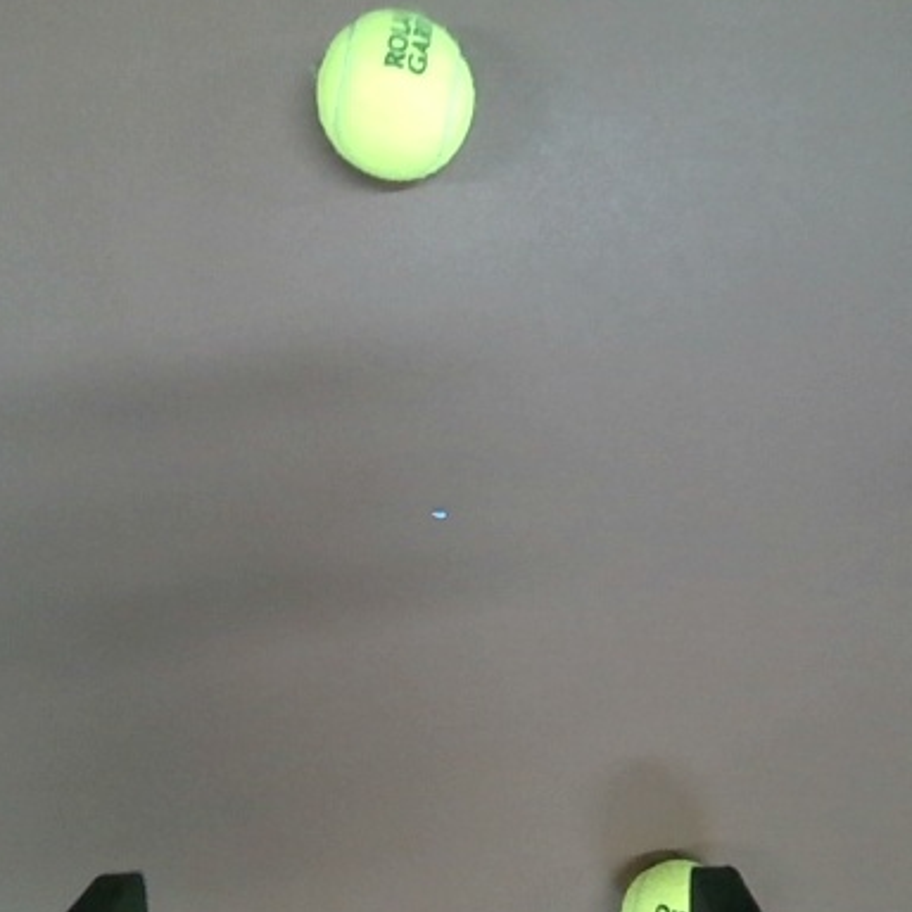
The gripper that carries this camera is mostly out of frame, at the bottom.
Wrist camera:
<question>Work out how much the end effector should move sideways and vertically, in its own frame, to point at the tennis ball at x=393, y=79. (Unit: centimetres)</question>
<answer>2.3 centimetres to the left, then 22.5 centimetres up</answer>
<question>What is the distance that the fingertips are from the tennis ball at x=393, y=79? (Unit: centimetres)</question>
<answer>32.8 centimetres</answer>
